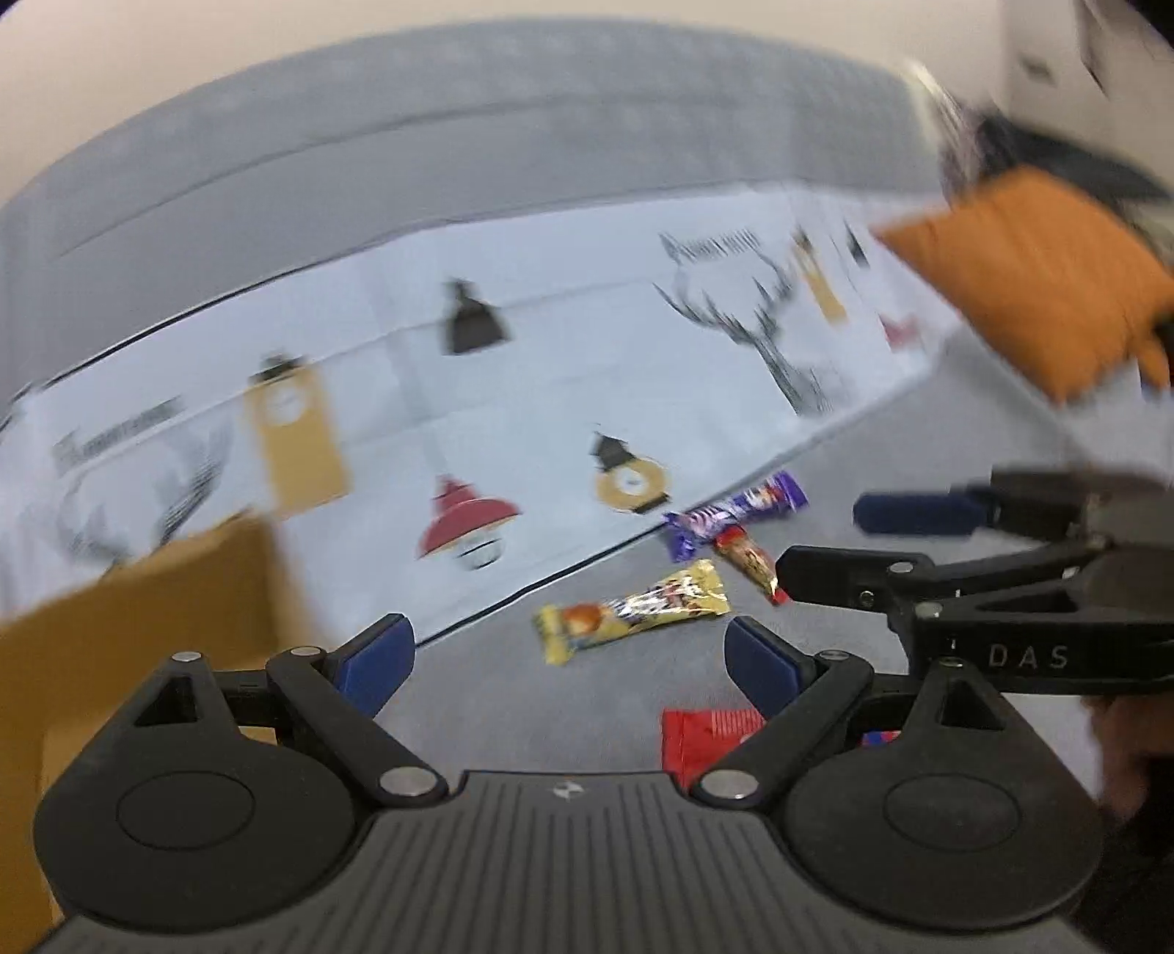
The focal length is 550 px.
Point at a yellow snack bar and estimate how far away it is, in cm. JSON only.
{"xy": [632, 610], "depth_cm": 34.5}
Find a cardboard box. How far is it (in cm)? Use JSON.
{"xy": [140, 624], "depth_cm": 24.2}
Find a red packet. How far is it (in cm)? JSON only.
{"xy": [705, 738], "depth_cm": 27.4}
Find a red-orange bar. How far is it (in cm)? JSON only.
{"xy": [749, 562], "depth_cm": 37.1}
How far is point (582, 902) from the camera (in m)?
0.040
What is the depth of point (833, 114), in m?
0.628
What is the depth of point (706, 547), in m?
0.397
